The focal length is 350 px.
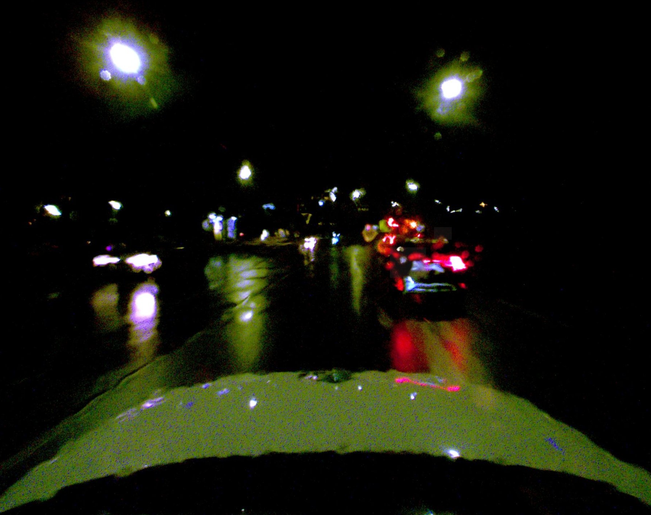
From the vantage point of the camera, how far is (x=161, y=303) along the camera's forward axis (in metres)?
8.53

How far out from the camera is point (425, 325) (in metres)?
7.36

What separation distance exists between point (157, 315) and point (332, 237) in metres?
49.1

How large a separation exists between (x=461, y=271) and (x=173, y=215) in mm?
65150

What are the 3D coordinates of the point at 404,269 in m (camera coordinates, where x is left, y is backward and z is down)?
(-1.72, -7.61, 0.26)

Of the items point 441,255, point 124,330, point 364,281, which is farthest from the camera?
point 364,281

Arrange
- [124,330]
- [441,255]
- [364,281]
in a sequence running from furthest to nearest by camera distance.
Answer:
1. [364,281]
2. [441,255]
3. [124,330]

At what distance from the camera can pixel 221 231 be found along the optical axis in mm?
72784

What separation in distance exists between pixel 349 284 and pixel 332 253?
4409 centimetres

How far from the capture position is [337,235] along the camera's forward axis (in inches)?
2199

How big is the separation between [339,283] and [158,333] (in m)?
7.16

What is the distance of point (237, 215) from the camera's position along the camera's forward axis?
46350mm

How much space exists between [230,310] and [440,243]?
474 centimetres

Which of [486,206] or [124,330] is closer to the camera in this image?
[124,330]

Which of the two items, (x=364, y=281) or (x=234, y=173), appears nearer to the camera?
(x=364, y=281)

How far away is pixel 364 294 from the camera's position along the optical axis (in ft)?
32.5

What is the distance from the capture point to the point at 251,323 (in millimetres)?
6671

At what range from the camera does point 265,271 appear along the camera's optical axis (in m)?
16.8

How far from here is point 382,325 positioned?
6.55 meters

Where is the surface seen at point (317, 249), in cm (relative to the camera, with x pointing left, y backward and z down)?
(122, -5647, -135)

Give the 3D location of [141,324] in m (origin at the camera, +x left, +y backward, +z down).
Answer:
(3.37, -6.50, 1.21)

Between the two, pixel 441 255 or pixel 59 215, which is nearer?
pixel 441 255

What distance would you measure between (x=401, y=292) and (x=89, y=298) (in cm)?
789
